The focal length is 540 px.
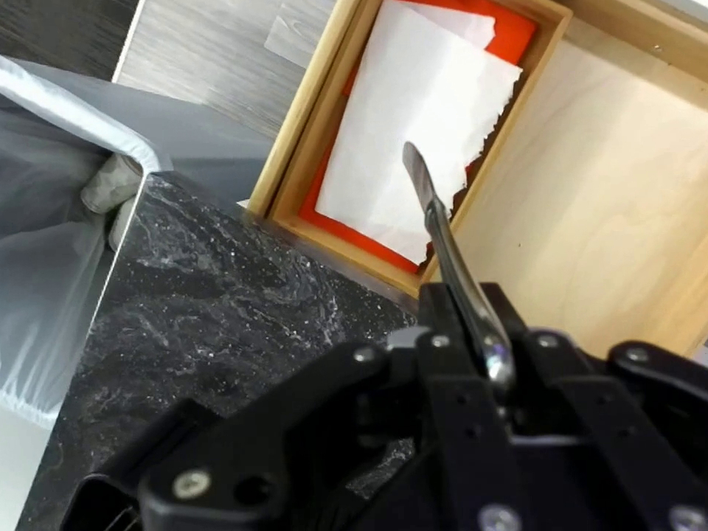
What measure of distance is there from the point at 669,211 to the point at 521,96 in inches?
7.16

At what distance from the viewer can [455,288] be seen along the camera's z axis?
156 millimetres

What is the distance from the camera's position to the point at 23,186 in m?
0.873

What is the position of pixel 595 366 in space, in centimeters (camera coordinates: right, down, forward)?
(5.6, 2.4, 12.5)

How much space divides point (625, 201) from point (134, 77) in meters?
1.226

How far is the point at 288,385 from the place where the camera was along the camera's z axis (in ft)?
0.360

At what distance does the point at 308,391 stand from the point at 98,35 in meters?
1.517

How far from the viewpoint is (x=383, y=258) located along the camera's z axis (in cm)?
51.9

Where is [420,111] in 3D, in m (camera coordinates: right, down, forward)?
(0.060, -0.140, 0.491)

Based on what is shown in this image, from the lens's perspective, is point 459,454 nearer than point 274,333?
Yes

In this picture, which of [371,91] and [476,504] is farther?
[371,91]

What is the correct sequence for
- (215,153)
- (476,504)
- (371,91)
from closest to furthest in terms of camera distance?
(476,504)
(371,91)
(215,153)

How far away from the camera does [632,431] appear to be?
89 millimetres

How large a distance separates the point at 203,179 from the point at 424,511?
0.700 metres

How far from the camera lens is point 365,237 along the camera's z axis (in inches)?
20.64

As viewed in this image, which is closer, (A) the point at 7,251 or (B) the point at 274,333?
(B) the point at 274,333

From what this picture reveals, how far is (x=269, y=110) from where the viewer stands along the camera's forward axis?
128.4 cm

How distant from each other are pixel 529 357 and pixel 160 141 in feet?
2.146

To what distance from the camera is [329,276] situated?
39.2 cm

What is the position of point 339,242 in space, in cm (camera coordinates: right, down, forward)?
(-1.4, -2.2, 51.2)

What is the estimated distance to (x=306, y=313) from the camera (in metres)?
0.400

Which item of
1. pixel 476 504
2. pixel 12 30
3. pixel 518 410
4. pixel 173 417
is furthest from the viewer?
pixel 12 30

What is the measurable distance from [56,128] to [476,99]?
0.726 metres
